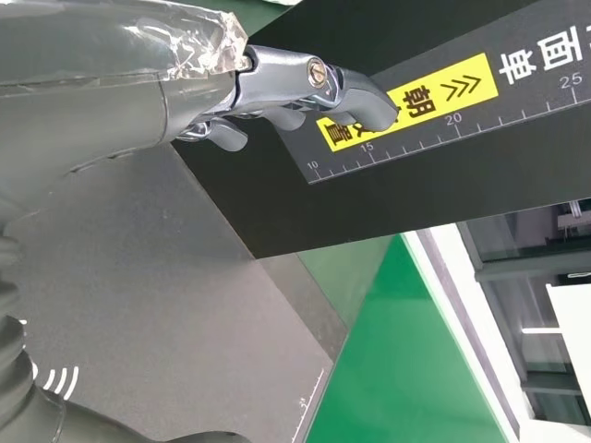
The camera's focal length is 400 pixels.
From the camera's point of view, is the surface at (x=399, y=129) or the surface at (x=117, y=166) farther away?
the surface at (x=117, y=166)
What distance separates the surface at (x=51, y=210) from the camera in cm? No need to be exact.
about 21 centimeters
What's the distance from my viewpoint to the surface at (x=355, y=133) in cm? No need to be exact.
about 22 centimeters
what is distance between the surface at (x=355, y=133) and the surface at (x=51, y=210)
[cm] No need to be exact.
about 17 centimeters
